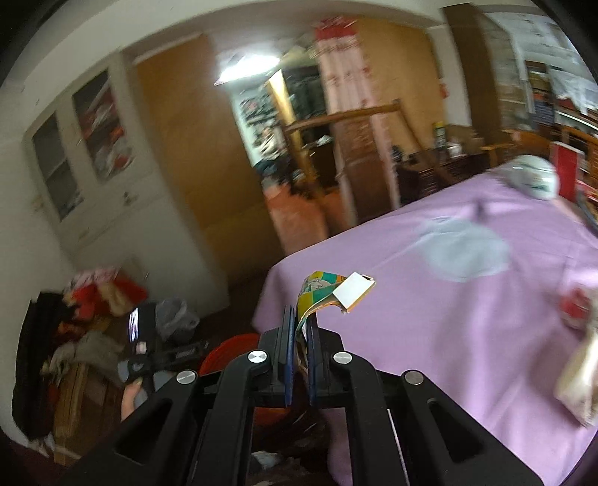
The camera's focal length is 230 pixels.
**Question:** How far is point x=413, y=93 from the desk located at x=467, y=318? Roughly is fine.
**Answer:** I get 89 inches.

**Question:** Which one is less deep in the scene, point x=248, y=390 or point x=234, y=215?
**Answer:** I'd say point x=248, y=390.

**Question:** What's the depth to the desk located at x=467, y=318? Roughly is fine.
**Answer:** The desk located at x=467, y=318 sits about 8 inches away.

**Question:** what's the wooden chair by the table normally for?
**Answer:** sitting on

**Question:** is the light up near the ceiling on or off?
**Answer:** on

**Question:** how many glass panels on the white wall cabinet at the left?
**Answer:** There are two glass panels.

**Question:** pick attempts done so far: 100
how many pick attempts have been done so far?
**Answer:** 100 pick attempts

